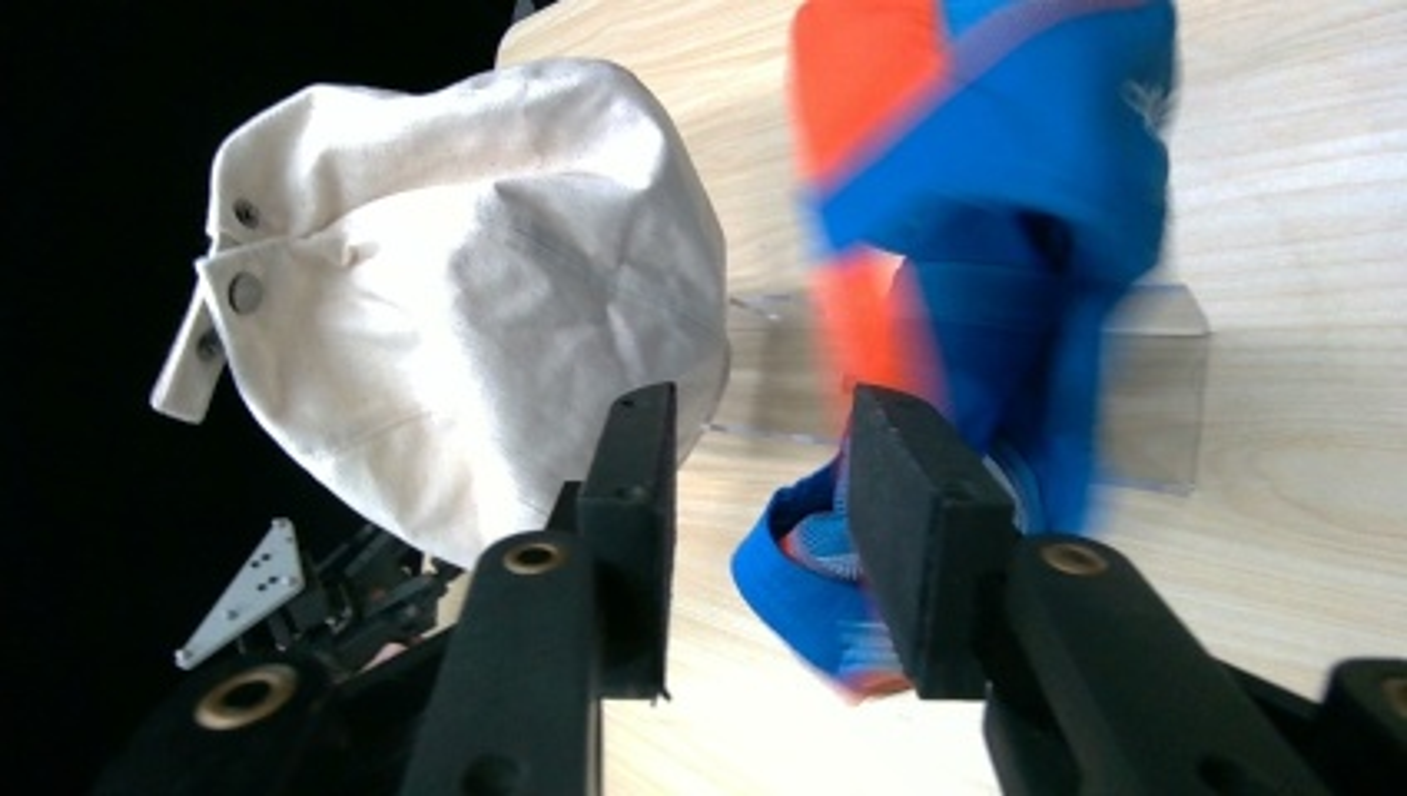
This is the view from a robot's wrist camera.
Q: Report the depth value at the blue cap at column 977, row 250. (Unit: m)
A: The blue cap at column 977, row 250 appears at a camera distance of 0.120 metres.
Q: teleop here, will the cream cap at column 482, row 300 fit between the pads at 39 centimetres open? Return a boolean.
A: True
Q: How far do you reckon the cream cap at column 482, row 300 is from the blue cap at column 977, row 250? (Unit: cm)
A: In the real scene, the cream cap at column 482, row 300 and the blue cap at column 977, row 250 are separated by 15.9 centimetres, point to point.
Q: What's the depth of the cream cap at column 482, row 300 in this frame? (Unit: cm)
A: The cream cap at column 482, row 300 sits 22.9 centimetres from the camera.
